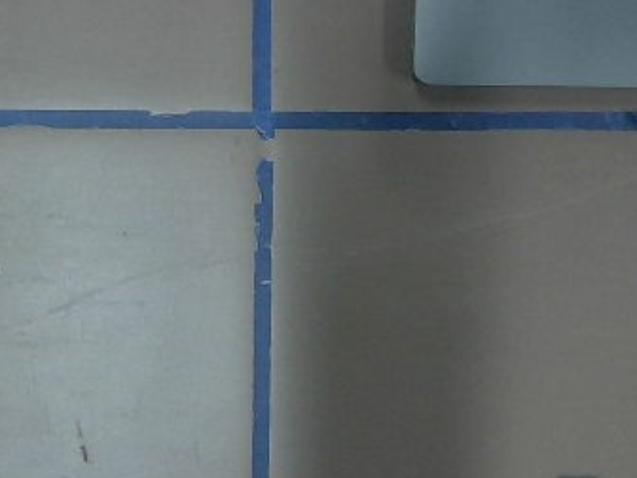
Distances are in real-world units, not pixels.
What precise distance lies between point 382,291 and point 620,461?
0.169m

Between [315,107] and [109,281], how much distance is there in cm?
15.1

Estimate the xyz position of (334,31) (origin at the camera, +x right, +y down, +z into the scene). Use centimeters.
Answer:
(0.9, -11.0, 46.8)

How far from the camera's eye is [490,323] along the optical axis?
0.509 m

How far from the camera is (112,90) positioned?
468 mm

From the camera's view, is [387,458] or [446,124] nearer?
[446,124]

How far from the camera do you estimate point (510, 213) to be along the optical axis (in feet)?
1.627

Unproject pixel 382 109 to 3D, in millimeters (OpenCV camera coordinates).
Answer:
(34, -70, 479)

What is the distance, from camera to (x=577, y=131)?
48.8cm

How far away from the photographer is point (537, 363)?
20.39 inches

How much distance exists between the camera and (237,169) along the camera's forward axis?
0.482 metres

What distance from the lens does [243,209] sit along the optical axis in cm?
48.7

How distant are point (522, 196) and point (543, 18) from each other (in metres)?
0.095

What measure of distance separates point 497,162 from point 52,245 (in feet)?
0.815

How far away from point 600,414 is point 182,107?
11.46 inches

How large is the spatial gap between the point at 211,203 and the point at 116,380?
0.116m

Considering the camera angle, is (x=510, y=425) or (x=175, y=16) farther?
(x=510, y=425)

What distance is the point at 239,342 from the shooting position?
0.503m

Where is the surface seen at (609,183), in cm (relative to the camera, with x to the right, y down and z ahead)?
(15.5, -3.1, 49.6)

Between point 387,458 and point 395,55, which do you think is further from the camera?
point 387,458

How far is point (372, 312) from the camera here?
19.83 inches
